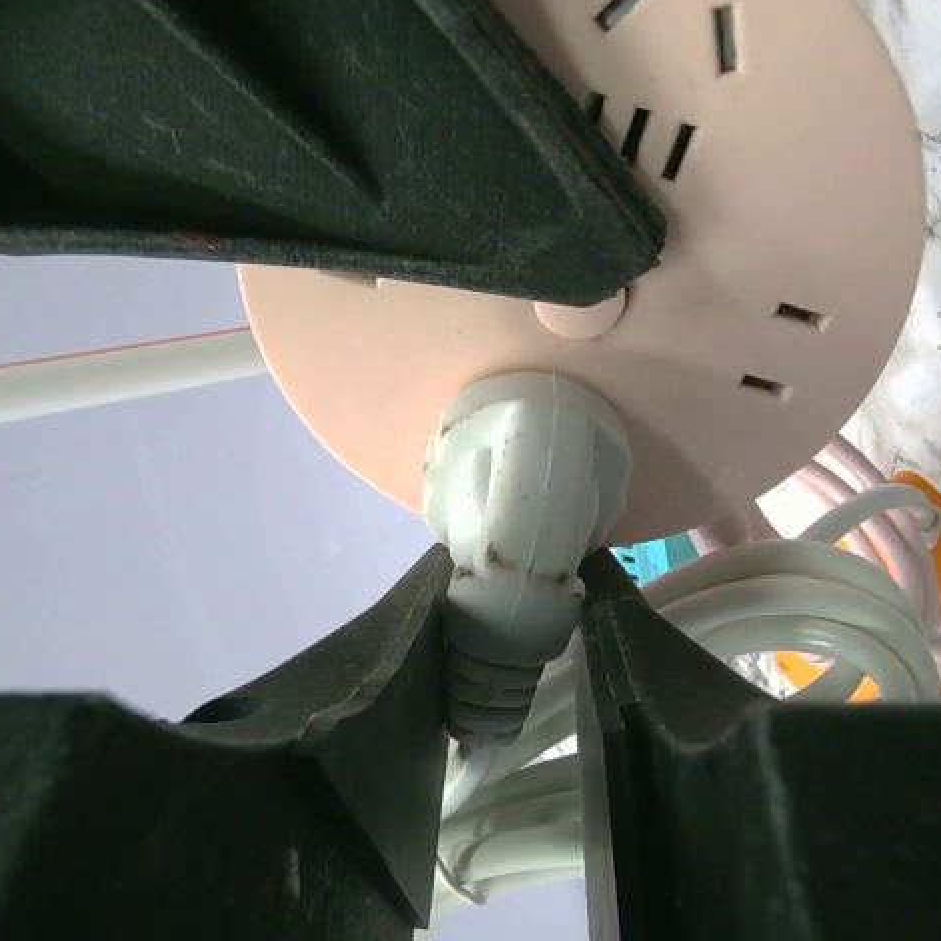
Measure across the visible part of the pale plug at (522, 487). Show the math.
True span ≈ 4.9 cm
Edge pixels: (444, 681), (567, 377)
Apparent span = √((567 - 444)² + (681 - 377)²) = 328 px
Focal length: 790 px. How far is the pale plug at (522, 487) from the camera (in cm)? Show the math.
Distance from the camera = focal length · true span / apparent span = 790 · 4.9 / 328 = 11.8 cm
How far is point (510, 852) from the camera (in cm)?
13.6
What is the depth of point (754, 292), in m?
0.114
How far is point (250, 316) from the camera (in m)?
0.117
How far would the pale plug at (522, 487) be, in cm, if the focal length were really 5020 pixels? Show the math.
Distance from the camera = focal length · true span / apparent span = 5020 · 4.9 / 328 = 75.0 cm
